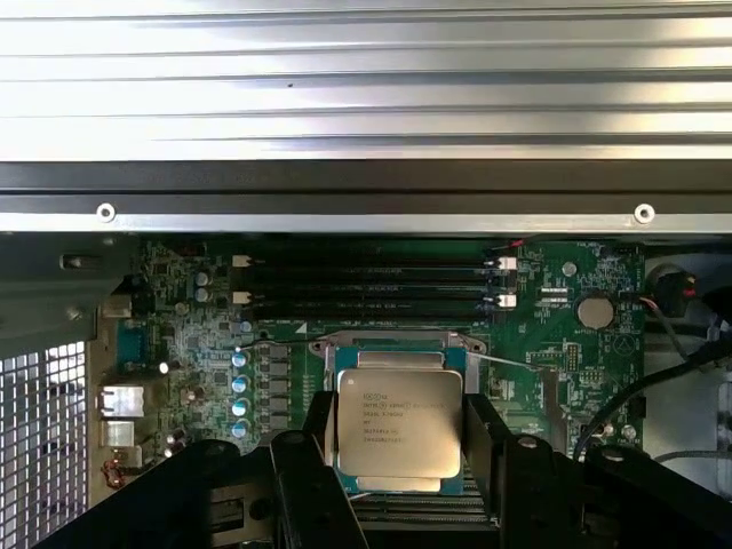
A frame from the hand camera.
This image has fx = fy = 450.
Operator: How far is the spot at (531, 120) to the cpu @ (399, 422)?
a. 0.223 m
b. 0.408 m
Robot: a
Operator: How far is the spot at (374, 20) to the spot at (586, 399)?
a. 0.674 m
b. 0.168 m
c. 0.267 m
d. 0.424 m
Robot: c
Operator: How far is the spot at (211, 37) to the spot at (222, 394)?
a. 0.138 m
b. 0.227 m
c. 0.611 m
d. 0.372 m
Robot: b
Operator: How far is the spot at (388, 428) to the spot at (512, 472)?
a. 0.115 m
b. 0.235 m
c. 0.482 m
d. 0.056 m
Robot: d
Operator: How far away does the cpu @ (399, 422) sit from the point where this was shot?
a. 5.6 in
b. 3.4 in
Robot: a
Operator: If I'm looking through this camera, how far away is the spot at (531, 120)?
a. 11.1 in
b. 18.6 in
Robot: a
